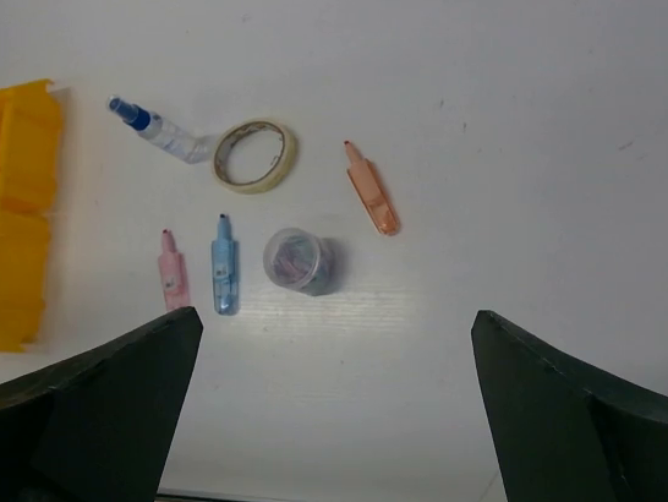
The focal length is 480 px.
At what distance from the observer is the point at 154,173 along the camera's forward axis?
1.969 ft

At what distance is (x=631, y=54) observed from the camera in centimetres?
43.9

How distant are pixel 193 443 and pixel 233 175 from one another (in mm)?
301

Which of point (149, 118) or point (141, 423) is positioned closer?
point (141, 423)

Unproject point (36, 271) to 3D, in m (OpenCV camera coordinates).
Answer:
(-0.378, 0.026, 0.618)

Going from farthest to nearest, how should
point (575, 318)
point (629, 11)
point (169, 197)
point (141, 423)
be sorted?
point (169, 197)
point (629, 11)
point (575, 318)
point (141, 423)

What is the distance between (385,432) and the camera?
0.456m

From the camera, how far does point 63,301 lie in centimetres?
61.4

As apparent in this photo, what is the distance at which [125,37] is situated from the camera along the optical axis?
2.153 feet

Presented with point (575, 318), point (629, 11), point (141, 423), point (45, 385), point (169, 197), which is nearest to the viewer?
point (45, 385)

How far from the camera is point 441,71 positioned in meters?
0.499

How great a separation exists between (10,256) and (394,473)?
0.509 meters

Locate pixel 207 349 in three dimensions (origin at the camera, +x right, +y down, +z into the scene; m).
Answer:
(-0.140, 0.109, 0.535)

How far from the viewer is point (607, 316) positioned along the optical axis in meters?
0.410

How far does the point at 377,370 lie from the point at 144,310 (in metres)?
0.288

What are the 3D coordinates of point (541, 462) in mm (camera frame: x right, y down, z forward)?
(42, 42, 93)

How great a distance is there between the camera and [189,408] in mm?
530

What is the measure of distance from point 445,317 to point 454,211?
0.105 meters

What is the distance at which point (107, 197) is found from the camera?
0.619 meters

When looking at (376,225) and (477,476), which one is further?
(376,225)

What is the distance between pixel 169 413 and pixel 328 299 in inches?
14.65

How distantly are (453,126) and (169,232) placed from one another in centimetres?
34.5

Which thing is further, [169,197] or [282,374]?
[169,197]
